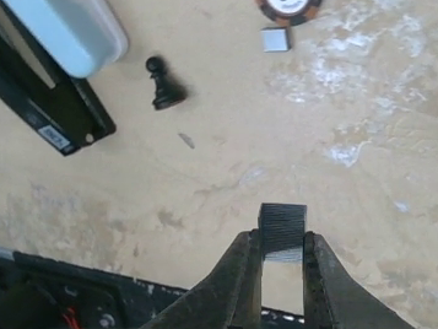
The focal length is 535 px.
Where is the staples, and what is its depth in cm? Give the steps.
Position in the image: (281, 223)
Opposite edges: (280, 262), (282, 204)
Apparent size = sqrt((282 - 280)^2 + (262 - 204)^2) = 58 px
Actual size: about 1.7 cm
Depth = focal length * actual size / apparent size = 535 * 1.7 / 58 = 15.7 cm
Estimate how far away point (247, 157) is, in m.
0.35
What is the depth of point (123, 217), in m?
0.43
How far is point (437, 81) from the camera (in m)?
0.28
